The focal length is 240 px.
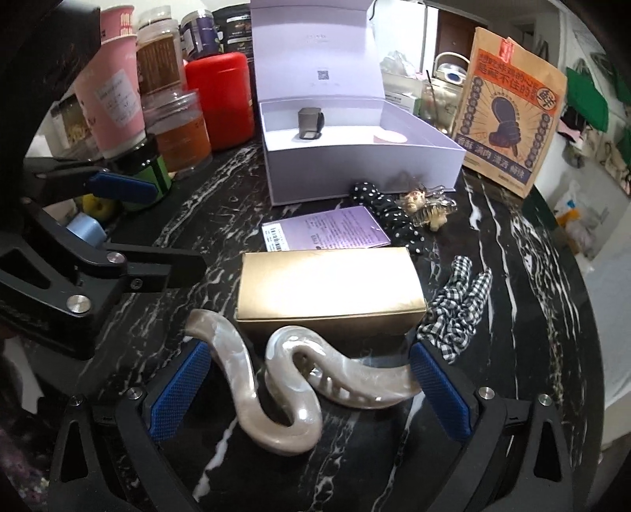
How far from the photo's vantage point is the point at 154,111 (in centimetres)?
19.6

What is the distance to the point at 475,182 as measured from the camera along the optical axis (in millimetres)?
276

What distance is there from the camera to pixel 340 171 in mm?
214

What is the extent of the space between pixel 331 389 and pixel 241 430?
5.8cm

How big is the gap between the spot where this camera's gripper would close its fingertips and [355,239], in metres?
0.082

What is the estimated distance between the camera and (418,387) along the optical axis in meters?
0.099

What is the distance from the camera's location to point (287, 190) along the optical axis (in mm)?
219

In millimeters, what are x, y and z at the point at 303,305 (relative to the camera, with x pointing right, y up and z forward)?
(-3, -18, 119)

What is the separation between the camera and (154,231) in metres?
0.213

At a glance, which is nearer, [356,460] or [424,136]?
[356,460]

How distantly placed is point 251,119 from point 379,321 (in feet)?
1.151

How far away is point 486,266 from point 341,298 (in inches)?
6.29

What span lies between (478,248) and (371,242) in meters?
0.120

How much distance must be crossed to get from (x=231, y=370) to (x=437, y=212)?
0.665 ft

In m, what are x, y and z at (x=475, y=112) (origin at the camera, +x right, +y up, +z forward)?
(0.236, 0.225, 0.234)

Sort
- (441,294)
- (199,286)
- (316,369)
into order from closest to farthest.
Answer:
(316,369) → (441,294) → (199,286)

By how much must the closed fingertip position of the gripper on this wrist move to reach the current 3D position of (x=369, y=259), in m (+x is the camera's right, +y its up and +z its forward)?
(0.032, 0.042, 0.007)

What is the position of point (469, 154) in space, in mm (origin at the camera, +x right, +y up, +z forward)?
(242, 175, 283)

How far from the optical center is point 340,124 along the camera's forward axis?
37.2 cm

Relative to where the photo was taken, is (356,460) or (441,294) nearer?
(356,460)

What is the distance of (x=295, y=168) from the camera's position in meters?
0.203

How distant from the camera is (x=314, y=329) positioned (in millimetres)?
125

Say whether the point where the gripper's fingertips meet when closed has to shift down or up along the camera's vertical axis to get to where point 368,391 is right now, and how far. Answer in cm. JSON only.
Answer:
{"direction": "down", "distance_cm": 1.9}

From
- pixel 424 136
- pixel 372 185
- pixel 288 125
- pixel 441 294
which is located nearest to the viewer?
pixel 441 294

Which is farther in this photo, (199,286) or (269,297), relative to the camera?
(199,286)

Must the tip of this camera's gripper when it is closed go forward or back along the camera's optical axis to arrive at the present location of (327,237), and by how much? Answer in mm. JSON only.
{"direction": "forward", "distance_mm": 49}

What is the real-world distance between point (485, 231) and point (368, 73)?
1.106 ft
